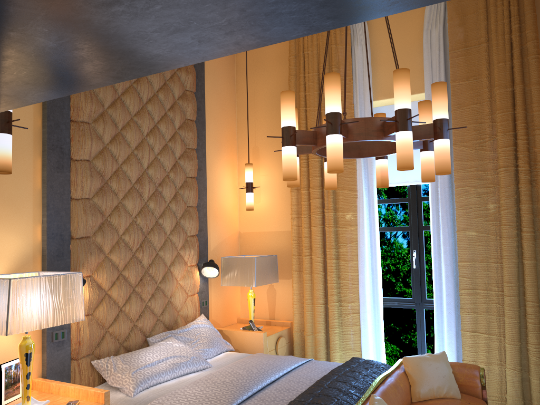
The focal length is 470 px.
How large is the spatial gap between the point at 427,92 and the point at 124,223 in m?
3.06

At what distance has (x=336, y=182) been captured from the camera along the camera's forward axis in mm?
3360

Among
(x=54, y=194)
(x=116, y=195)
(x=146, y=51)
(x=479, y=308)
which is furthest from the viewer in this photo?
(x=479, y=308)

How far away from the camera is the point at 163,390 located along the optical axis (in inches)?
133

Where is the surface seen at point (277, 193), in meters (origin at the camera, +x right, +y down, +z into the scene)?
(0.08, -0.22, 5.35)

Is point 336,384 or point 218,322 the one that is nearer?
point 336,384

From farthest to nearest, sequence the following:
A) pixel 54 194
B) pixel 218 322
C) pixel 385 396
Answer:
1. pixel 218 322
2. pixel 54 194
3. pixel 385 396

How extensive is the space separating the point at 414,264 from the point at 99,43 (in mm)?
4164

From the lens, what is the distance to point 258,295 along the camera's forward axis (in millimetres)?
5410

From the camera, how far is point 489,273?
4.15 meters

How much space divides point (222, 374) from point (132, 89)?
2468mm

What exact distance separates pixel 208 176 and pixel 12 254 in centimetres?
233

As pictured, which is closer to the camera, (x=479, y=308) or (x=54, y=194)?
(x=54, y=194)

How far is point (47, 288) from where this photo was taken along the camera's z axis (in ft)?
8.73

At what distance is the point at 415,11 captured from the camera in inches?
184

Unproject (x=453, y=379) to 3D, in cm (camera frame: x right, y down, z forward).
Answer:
(136, 124, 346)

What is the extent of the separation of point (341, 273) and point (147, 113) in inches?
96.4

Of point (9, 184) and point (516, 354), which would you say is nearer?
point (9, 184)

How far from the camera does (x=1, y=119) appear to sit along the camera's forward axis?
92.9 inches

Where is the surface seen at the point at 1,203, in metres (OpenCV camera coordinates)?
(-1.75, -0.06, 3.05)

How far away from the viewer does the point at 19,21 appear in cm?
106

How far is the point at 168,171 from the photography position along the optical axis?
14.4 feet

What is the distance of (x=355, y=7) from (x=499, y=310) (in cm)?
380
